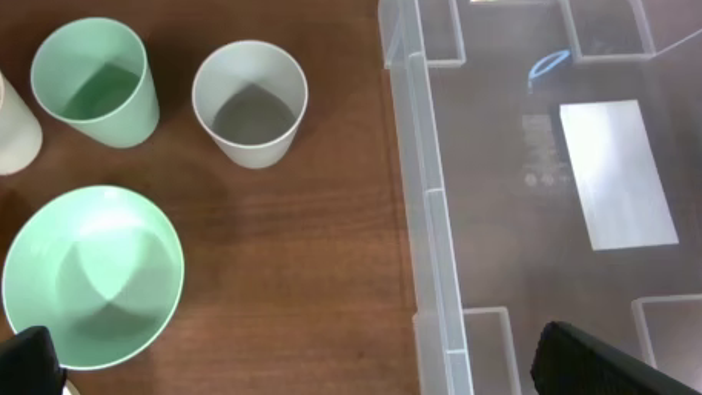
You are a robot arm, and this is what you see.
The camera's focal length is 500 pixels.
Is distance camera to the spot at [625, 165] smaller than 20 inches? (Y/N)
Y
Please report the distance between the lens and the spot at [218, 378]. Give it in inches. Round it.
14 inches
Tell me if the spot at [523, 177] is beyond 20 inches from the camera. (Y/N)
N
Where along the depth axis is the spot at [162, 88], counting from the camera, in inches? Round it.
16 inches
